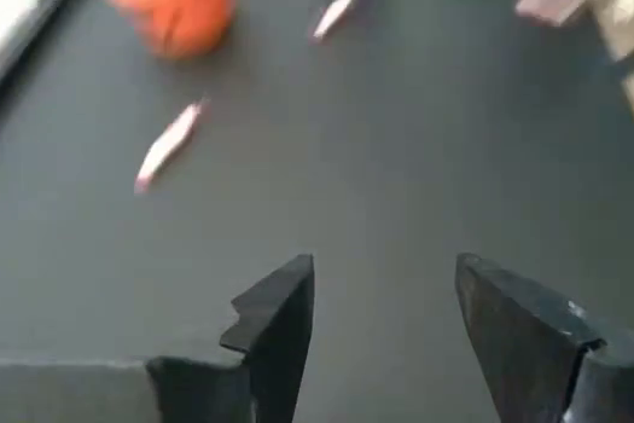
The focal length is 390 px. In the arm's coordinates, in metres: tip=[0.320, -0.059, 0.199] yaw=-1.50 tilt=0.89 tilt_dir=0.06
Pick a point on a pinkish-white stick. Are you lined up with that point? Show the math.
Pinkish-white stick: pixel (173, 138)
Where the gripper would land if it went straight down: (360, 381)
Offset right in the image ≈ -0.180 m
Offset up in the image ≈ 0.217 m
Image right, in the arm's axes = (cos(yaw), sin(yaw)) = (cos(-1.50), sin(-1.50)) = (0.071, -0.997)
Image up, in the arm's axes = (-sin(yaw), cos(yaw)) = (0.997, 0.071)
Move = offset right · image right + offset up · image up = -0.180 · (0.071, -0.997) + 0.217 · (0.997, 0.071) = (0.204, 0.195) m
Target = tip + move = (0.320, -0.059) + (0.204, 0.195) = (0.524, 0.136) m
Length of the move = √(0.204² + 0.195²) = 0.282 m
Lined up (within 0.02 m)? 0.282 ≥ 0.02, so no
